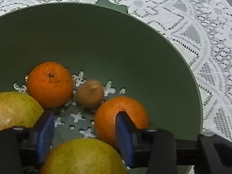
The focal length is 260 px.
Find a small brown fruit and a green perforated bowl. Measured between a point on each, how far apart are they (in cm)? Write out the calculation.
Small brown fruit: at (88, 94), depth ≈ 24.2 cm
Green perforated bowl: at (124, 37), depth ≈ 24.0 cm
Gap in the image plane ≈ 6.2 cm
Depth gap = 24.2 - 24.0 = 0.2 cm
Straight-line distance = √(gap in the image plane² + depth gap²) = √(6.2² + 0.2²) = 6.2 cm
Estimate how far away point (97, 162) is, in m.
0.161
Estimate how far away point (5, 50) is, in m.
0.240
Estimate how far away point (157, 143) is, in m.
0.090
